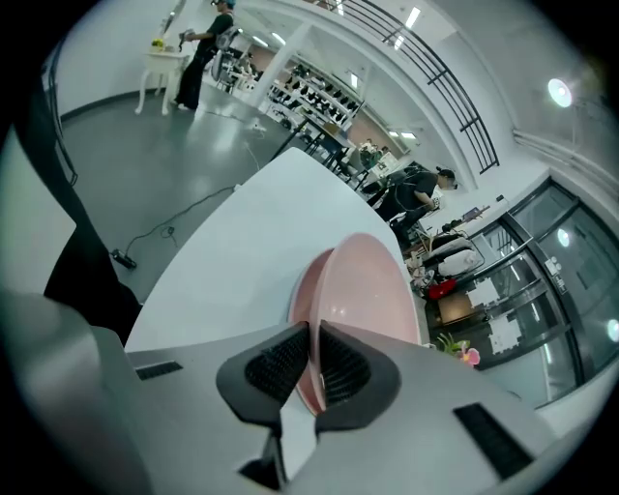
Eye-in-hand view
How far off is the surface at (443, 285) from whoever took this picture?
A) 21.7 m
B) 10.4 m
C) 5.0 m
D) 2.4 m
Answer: D) 2.4 m
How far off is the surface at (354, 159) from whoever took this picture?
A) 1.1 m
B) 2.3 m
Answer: B) 2.3 m
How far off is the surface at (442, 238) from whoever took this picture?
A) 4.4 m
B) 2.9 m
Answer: B) 2.9 m
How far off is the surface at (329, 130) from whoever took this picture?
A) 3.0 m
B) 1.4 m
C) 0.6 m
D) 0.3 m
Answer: B) 1.4 m
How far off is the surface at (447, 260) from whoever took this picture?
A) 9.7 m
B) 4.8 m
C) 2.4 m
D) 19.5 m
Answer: C) 2.4 m
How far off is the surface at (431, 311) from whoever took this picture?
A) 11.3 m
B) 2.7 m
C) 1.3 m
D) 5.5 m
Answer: B) 2.7 m
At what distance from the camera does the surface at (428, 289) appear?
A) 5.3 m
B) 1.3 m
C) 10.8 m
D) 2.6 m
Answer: D) 2.6 m
